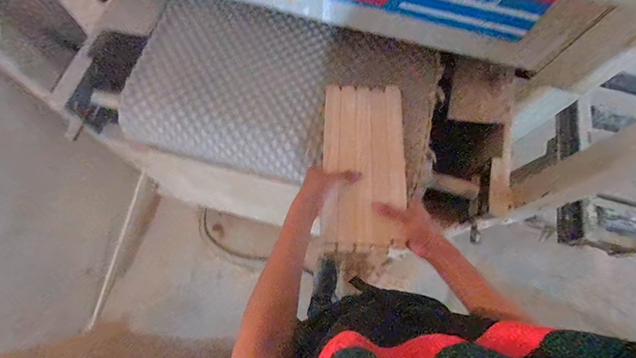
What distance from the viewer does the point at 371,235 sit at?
52.6 centimetres

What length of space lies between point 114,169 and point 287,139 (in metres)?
0.86

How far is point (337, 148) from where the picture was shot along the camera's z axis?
0.59m

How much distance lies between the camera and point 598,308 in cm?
145.2

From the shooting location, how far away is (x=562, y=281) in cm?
151.4

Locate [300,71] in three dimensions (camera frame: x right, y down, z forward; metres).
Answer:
(-0.037, -0.229, 0.658)

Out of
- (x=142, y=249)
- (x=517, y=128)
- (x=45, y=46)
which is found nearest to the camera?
(x=45, y=46)

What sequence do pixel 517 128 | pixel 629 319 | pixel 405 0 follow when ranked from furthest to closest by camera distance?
pixel 629 319 → pixel 517 128 → pixel 405 0

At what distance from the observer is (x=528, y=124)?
0.98 metres

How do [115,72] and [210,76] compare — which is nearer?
[210,76]

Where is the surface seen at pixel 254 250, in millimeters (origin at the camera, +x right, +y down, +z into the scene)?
(-302, 342, 1485)

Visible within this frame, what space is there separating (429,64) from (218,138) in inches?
18.29

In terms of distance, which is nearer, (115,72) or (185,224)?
(115,72)

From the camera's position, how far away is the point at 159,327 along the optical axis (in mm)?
1294

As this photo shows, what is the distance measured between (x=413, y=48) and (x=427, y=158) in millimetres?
233

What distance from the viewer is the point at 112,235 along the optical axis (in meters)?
1.13

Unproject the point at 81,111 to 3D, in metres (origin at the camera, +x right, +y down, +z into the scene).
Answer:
(-0.522, -0.149, 0.686)

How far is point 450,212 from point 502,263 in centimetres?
118.2

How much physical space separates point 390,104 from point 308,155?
0.631 ft

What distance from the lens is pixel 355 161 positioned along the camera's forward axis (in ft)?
1.89

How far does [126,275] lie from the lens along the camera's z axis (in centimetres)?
123.6

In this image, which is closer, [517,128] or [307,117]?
[307,117]

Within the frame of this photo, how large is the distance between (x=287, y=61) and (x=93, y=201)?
90.4cm
